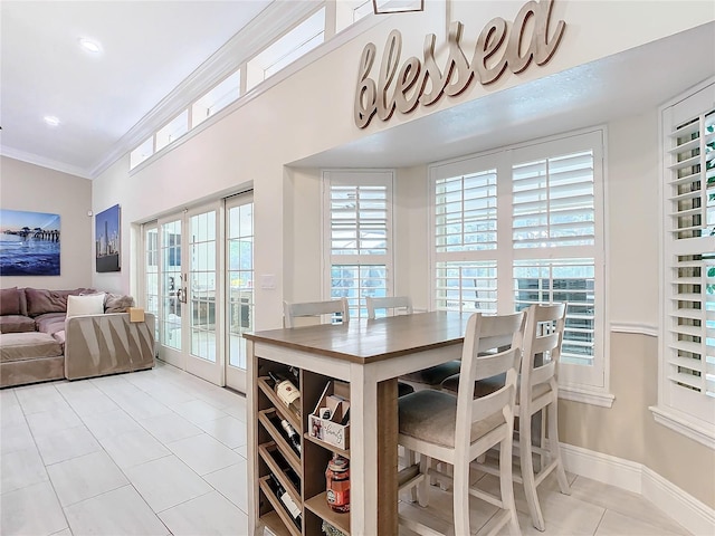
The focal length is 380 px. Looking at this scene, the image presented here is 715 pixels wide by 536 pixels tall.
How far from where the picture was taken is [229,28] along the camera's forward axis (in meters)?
3.12

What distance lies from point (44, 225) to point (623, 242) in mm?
8044

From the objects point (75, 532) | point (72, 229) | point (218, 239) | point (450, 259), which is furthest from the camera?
point (72, 229)

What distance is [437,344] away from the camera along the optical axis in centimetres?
142

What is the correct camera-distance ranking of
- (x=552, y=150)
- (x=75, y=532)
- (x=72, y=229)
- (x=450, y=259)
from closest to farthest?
(x=75, y=532) → (x=552, y=150) → (x=450, y=259) → (x=72, y=229)

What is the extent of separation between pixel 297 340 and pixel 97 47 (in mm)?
3525

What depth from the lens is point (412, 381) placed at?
221 cm

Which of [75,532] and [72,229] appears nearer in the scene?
[75,532]

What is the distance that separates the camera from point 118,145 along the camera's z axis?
226 inches

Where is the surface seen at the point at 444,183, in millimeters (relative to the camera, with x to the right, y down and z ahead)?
(634, -617, 2801)

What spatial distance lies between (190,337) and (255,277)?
1.75m

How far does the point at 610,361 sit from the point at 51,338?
5.26 meters

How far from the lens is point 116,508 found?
6.06 ft

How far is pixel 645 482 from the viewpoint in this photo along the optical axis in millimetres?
1939

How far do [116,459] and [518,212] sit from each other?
9.58 ft

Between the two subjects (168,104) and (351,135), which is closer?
(351,135)

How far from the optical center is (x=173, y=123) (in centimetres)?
471

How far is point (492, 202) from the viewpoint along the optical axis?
2.53 metres

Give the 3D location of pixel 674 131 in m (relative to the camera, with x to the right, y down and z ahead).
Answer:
(1.49, -0.64, 1.80)

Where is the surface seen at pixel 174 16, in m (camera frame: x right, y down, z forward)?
(-1.40, -1.93, 2.93)

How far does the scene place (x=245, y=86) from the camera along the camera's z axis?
3348 millimetres

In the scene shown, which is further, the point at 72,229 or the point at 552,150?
the point at 72,229

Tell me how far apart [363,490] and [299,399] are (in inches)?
15.4
